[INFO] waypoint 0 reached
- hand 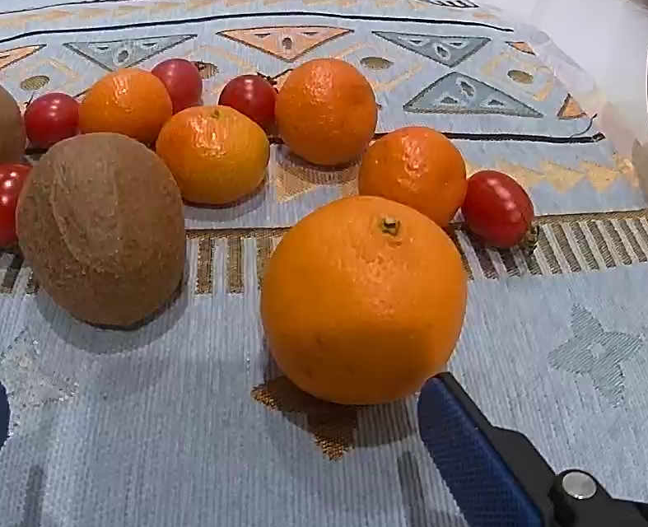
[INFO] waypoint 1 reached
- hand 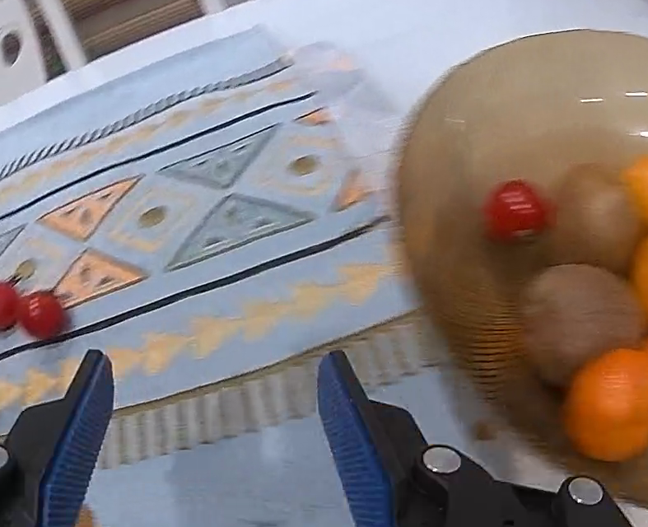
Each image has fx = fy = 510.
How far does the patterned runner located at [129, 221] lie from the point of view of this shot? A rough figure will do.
31cm
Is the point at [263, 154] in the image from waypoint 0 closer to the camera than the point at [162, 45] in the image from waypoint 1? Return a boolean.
true
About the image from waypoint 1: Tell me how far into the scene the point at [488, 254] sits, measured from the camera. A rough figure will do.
26cm
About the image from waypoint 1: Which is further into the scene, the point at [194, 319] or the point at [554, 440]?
the point at [194, 319]
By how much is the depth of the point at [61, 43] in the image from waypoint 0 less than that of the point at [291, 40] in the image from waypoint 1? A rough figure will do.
17cm
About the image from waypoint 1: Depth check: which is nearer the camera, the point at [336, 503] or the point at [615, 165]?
the point at [336, 503]
